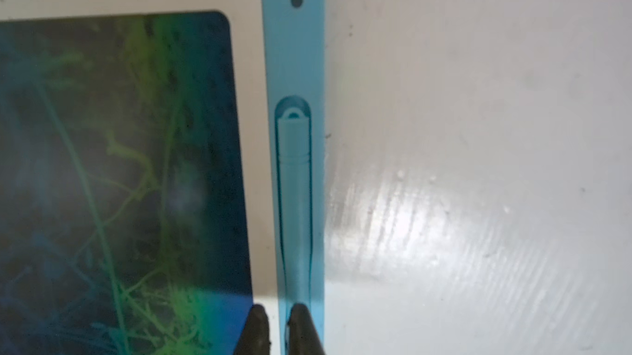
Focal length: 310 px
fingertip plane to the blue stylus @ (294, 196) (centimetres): 1.4
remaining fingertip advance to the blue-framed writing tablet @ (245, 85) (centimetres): 1.9
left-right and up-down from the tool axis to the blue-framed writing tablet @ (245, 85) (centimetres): 0.9 left / 6.4 up
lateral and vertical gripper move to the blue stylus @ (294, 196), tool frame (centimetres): 0.4 right / 3.3 up
